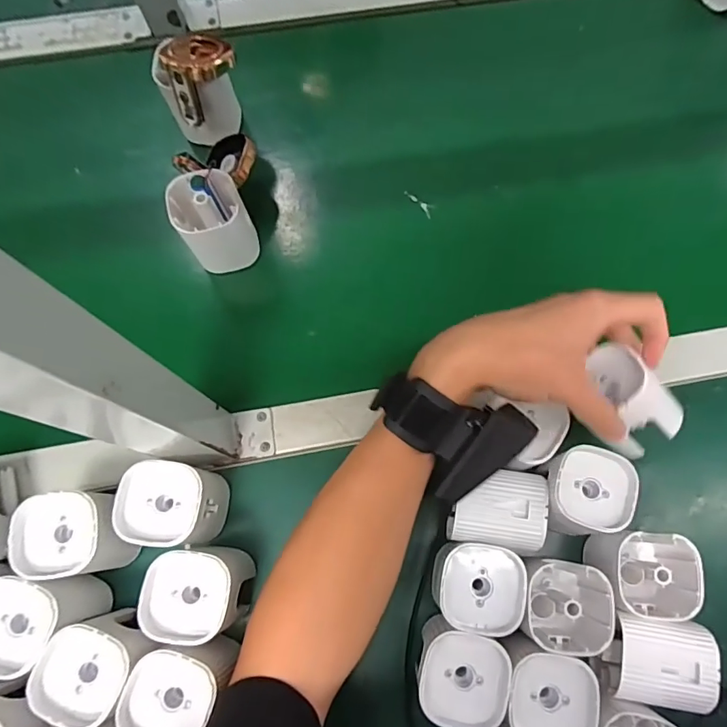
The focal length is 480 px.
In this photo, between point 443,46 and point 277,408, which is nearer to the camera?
point 277,408

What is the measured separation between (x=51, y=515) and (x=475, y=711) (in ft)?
0.990

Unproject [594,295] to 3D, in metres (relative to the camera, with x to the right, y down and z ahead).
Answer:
(0.139, -0.039, 0.282)

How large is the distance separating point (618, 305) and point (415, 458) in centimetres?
15.3

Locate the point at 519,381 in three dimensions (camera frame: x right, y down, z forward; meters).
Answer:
(0.091, 0.012, 0.270)

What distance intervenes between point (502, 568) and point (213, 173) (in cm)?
37.0

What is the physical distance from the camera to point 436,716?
0.881 feet

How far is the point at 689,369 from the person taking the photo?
40.2cm

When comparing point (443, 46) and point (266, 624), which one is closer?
point (266, 624)

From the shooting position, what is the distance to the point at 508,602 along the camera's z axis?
29.3 centimetres

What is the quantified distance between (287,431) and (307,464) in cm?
3.2

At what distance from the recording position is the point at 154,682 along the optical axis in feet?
0.964

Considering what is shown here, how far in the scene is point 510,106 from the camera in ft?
2.078

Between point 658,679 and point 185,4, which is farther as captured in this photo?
point 185,4

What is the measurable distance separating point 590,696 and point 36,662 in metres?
0.341

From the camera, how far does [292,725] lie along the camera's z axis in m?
0.250

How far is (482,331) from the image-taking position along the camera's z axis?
26.6cm

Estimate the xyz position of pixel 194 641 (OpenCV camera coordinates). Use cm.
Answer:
(-10.2, 17.2, 28.9)

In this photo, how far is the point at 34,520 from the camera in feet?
1.079

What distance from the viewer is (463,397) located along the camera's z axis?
0.272m

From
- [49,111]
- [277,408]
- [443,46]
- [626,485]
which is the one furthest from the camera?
[443,46]

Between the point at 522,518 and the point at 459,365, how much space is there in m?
0.128

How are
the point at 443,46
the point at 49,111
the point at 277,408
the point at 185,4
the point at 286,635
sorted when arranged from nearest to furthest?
1. the point at 286,635
2. the point at 277,408
3. the point at 49,111
4. the point at 185,4
5. the point at 443,46
